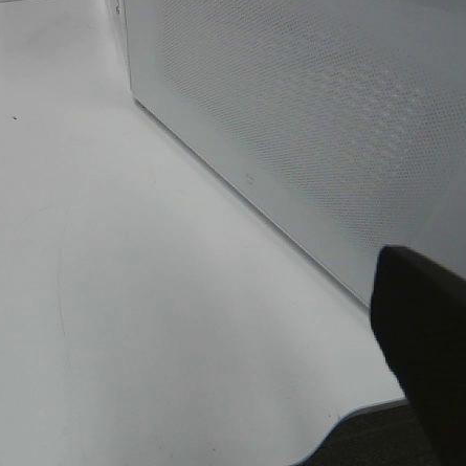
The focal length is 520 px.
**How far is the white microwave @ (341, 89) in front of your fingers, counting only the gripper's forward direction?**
19.7cm.

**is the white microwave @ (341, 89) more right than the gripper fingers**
Yes.

